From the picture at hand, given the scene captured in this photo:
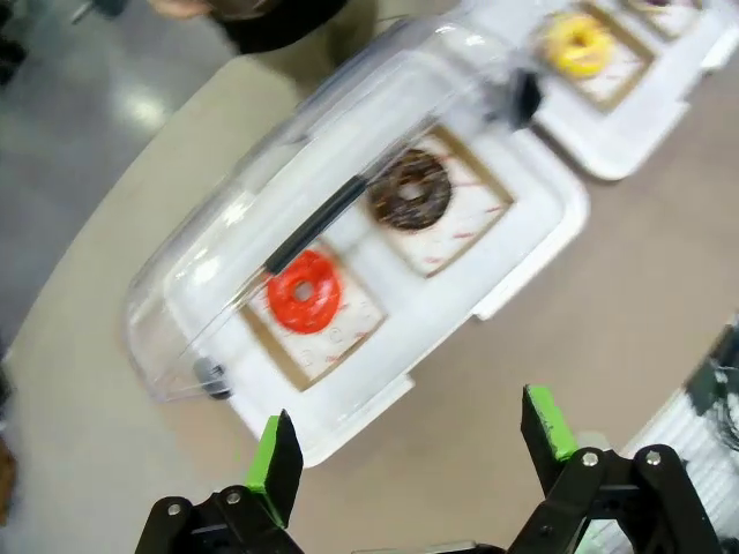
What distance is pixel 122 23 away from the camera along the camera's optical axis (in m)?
1.741

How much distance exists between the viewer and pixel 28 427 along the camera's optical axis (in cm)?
158.9

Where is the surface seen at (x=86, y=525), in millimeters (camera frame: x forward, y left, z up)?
(1480, 1399, -1205)

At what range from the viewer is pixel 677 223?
414 mm

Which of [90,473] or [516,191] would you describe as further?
[90,473]

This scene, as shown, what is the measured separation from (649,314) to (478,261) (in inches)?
8.72

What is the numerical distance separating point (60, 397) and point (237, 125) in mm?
1495

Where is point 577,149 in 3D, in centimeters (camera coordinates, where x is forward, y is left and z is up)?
(41.6, -23.6, 15.0)

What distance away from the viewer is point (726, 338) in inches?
19.97

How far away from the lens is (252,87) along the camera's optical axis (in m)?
1.547

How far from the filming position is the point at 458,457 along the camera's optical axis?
0.445 m

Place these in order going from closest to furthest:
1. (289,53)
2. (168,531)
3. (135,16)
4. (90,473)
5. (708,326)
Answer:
(168,531)
(708,326)
(289,53)
(90,473)
(135,16)

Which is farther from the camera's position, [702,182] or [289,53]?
[289,53]

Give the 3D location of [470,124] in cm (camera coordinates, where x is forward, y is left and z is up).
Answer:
(46.1, -12.1, 18.8)

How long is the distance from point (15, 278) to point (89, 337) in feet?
2.780

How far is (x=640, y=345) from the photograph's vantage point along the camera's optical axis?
1.364 ft

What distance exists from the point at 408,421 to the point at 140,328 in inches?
11.86

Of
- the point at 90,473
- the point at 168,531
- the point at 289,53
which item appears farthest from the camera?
the point at 90,473

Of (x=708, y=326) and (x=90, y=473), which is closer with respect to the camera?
(x=708, y=326)

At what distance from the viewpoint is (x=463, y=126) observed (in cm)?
46.3

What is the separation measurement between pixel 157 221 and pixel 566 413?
63.24 inches

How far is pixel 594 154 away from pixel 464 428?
1.142 feet

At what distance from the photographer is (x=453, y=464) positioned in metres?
0.445
